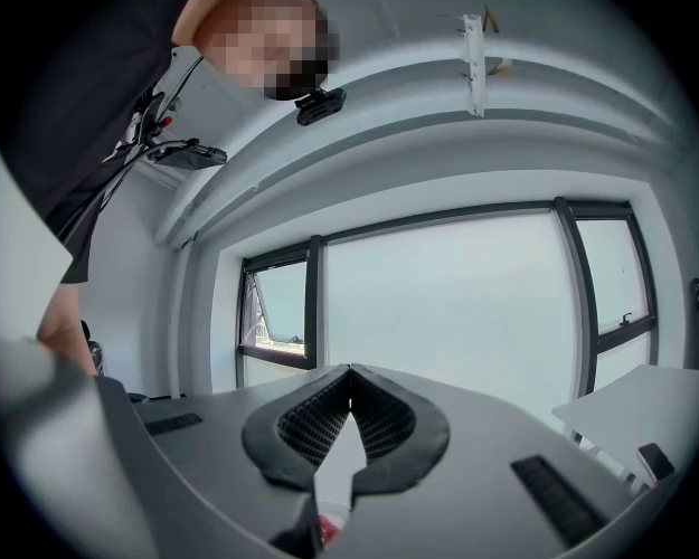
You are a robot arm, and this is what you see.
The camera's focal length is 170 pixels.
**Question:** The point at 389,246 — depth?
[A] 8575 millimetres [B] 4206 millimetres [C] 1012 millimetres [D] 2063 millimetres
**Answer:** C

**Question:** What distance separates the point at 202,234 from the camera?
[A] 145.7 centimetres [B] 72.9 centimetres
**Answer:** A

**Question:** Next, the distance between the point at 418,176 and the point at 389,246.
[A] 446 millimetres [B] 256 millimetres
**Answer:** A

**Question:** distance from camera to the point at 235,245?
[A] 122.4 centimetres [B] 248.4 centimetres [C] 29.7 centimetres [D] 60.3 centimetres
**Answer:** A

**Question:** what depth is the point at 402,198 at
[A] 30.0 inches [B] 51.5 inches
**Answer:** A

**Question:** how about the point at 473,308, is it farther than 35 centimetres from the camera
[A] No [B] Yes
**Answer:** B

